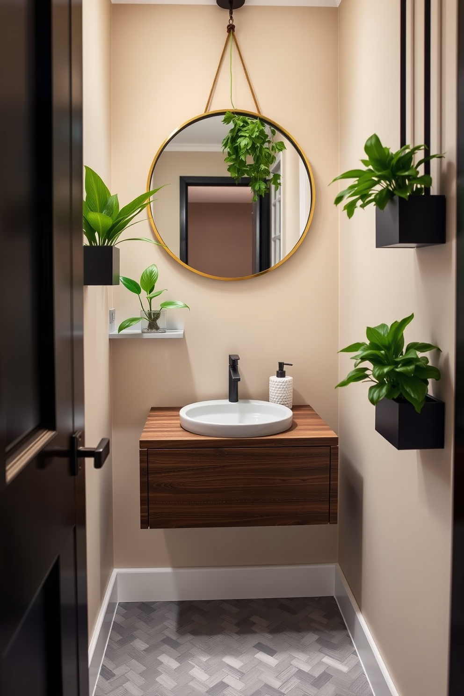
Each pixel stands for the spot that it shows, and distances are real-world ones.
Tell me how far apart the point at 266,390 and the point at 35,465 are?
1.66 m

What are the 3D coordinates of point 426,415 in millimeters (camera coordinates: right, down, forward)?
(431, 150, 1262)

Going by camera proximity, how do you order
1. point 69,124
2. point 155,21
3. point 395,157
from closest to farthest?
1. point 69,124
2. point 395,157
3. point 155,21

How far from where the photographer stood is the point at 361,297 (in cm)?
202

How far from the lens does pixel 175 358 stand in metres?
2.36

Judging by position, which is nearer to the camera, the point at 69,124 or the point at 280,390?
the point at 69,124

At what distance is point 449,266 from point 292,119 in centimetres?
134

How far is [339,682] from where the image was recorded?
186 cm

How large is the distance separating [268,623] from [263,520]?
1.78 feet

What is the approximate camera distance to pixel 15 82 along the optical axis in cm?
71

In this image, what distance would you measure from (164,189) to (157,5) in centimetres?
72

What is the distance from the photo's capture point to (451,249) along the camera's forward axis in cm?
122

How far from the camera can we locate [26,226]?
2.49ft

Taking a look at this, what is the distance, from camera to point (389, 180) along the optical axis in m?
1.25

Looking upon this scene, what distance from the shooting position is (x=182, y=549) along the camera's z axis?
2391mm

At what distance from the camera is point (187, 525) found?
193 cm

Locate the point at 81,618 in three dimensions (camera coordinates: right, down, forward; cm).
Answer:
(-28, 51, 106)

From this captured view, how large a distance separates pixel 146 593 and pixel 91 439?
2.97 feet

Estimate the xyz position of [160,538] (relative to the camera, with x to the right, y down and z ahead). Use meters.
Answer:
(-0.30, 0.80, 2.39)

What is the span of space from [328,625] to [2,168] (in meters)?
2.08

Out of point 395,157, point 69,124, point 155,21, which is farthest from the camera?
point 155,21

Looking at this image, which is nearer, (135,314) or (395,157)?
(395,157)

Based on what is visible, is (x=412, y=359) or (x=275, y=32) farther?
(x=275, y=32)
